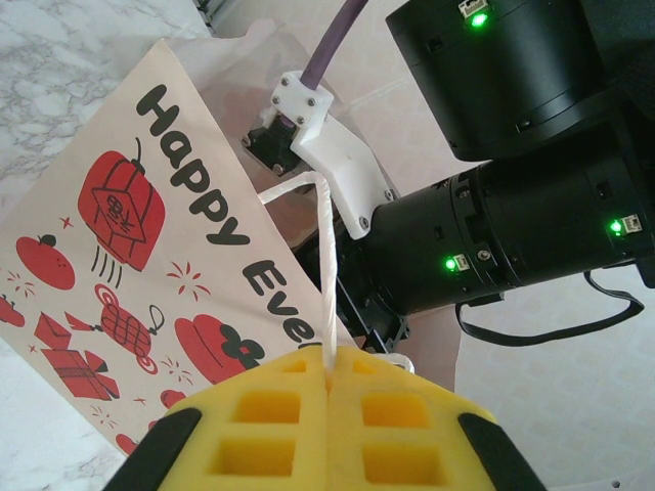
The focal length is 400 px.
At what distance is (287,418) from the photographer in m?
0.07

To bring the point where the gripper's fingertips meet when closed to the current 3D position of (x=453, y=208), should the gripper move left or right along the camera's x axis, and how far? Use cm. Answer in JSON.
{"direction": "right", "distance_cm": 5.1}

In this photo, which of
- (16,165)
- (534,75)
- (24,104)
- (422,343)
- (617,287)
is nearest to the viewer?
(534,75)

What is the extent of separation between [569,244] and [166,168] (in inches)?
6.07

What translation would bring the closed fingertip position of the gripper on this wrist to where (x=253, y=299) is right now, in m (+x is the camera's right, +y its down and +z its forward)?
(-0.032, -0.006, 0.075)

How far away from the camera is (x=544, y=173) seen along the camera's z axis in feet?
0.46

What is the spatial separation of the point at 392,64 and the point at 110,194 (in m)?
0.51

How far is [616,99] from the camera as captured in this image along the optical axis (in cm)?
11.9

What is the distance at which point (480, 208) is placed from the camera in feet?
0.51

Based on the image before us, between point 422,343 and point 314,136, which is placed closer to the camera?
point 314,136

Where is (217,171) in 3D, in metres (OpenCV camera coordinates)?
(-0.041, -0.027, 0.150)

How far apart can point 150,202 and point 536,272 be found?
0.520 ft

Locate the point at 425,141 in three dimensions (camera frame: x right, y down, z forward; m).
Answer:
(0.147, -0.151, 0.593)

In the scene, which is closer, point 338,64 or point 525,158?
point 525,158

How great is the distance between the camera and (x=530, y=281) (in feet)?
0.52

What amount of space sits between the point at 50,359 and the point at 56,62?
0.996 ft

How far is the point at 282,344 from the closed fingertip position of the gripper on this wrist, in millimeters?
86

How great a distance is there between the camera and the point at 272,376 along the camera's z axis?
76 millimetres

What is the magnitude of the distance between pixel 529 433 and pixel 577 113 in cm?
67.8

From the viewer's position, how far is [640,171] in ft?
0.41

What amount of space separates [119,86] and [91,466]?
28.8cm

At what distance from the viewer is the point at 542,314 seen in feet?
1.91

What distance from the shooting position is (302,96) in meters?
0.17

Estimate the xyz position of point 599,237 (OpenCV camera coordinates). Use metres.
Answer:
(0.095, -0.002, 0.137)

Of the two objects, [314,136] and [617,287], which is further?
[617,287]

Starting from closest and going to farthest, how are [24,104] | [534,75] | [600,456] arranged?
[534,75] < [24,104] < [600,456]

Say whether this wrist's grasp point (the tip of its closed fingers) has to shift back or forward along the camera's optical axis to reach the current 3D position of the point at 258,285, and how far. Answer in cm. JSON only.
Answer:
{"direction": "forward", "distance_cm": 7.1}
